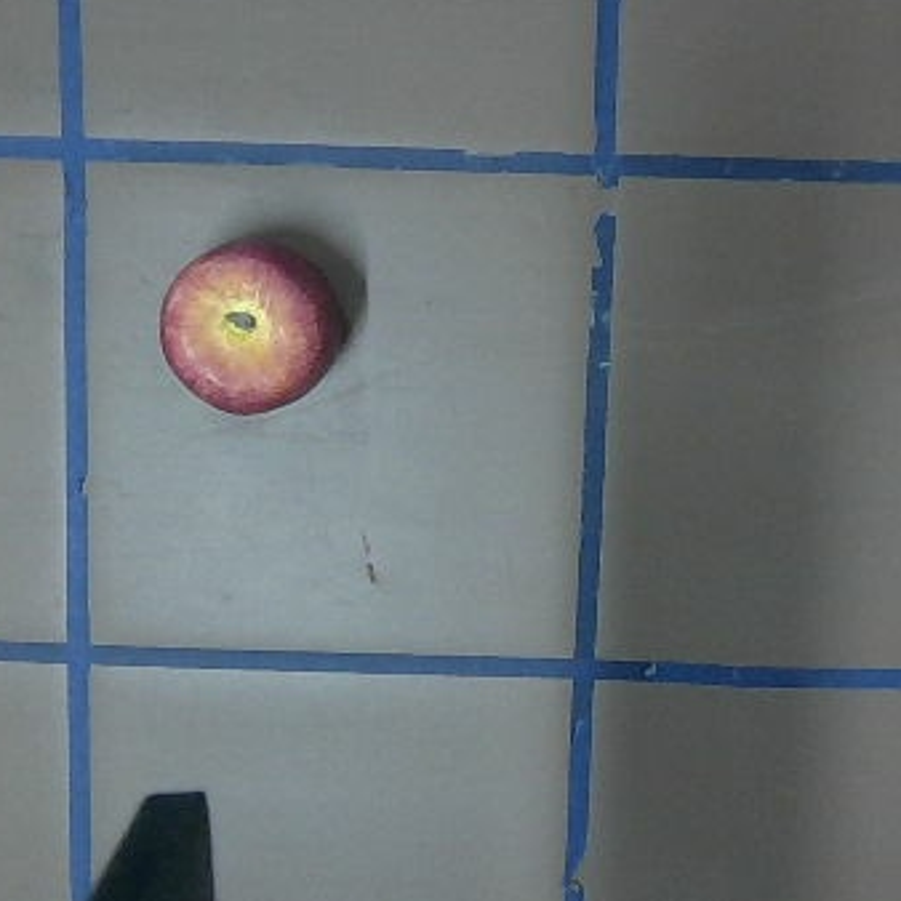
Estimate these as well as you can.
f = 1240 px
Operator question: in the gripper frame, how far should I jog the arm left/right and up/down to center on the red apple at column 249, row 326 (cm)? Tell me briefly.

It's 11.1 cm left and 3.6 cm up.

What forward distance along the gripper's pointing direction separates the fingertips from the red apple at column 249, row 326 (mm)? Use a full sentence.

Along the tool axis, the red apple at column 249, row 326 sits beyond the tool tip by 346 mm.

